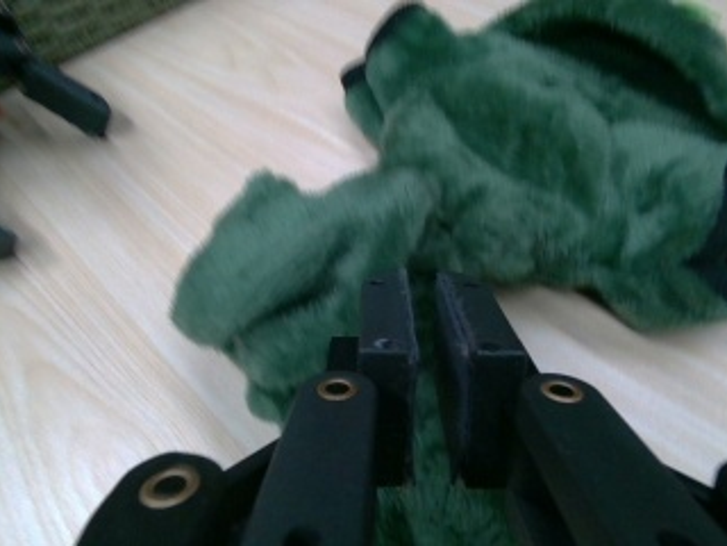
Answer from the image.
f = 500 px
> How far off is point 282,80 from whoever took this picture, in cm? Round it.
approximately 27 cm
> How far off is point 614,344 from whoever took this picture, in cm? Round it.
approximately 16 cm
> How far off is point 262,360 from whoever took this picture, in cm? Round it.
approximately 13 cm
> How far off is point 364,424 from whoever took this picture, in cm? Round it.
approximately 6 cm
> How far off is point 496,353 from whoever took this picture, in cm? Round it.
approximately 7 cm
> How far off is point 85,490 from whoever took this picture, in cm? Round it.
approximately 16 cm
